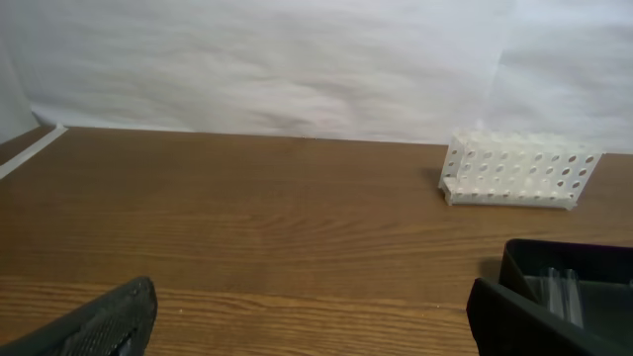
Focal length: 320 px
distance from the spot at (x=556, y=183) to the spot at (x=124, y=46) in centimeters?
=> Around 74.1 cm, point to point.
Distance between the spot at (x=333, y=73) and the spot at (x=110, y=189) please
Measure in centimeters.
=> approx 40.9 cm
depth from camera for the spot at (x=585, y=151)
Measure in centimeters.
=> I'd estimate 41.5 cm.
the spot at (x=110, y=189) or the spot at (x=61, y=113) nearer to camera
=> Closer: the spot at (x=110, y=189)
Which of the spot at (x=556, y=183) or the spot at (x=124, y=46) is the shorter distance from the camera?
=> It looks like the spot at (x=556, y=183) is nearer.
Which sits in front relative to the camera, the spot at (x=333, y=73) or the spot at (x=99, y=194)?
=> The closer one is the spot at (x=99, y=194).
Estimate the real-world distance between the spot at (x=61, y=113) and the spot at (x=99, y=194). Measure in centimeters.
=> That's roughly 33.3 cm.
